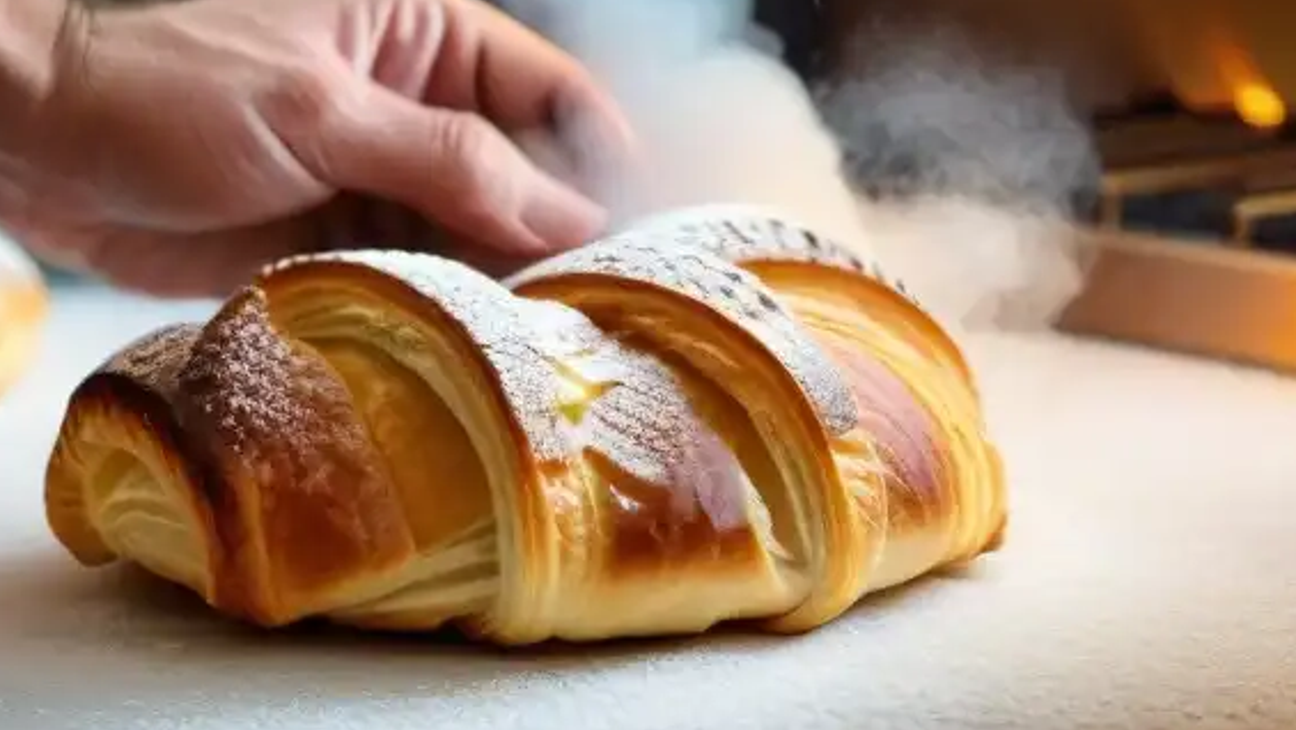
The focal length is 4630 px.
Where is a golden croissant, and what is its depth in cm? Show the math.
Position in the image: (540, 444)
Edge pixels: (53, 460), (982, 423)
Apparent size = √((982 - 53)² + (460 - 423)²) = 930 px
Real size ≈ 15.0 cm
Distance = focal length · real size / apparent size = 4630 · 15.0 / 930 = 74.7 cm
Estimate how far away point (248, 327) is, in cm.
76.2
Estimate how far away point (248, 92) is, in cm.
85.5
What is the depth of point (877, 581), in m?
0.75
